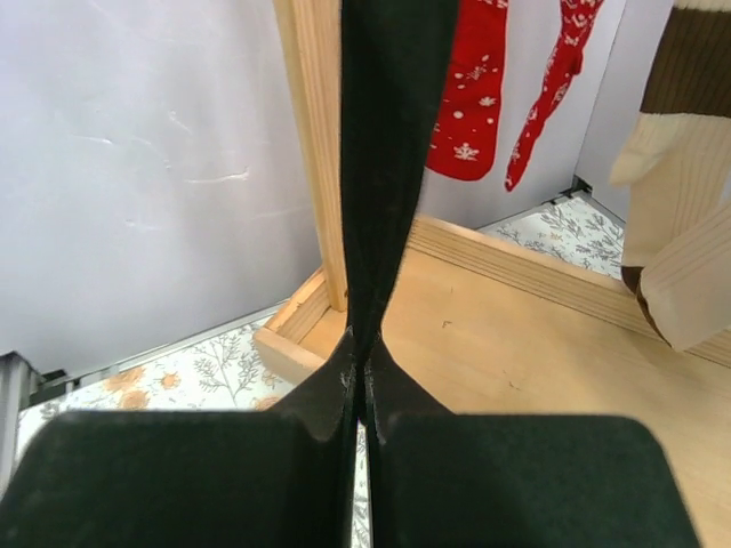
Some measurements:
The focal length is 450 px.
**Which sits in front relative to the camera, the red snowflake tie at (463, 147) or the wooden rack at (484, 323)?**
the red snowflake tie

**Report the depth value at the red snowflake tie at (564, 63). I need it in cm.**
32.6 centimetres

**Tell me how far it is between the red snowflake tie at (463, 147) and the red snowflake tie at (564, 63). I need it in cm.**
10.5 centimetres

